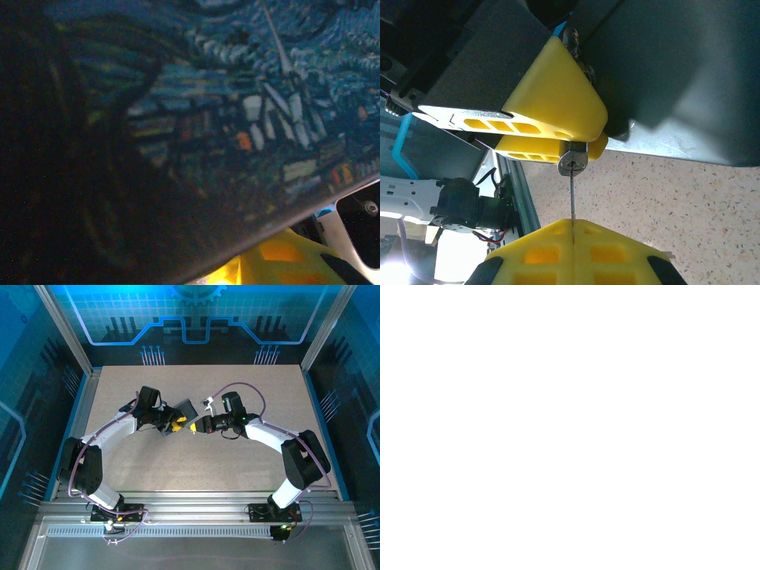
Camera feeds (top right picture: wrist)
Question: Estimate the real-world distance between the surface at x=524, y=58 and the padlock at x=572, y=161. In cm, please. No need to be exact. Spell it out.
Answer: Five centimetres.

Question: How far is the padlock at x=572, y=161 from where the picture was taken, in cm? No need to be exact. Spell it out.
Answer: Ten centimetres.

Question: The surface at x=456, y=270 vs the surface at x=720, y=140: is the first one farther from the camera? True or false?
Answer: True.

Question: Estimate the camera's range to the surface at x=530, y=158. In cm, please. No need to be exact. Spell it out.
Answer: Fourteen centimetres.

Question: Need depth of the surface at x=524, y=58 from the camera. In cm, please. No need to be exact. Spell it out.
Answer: Nine centimetres.

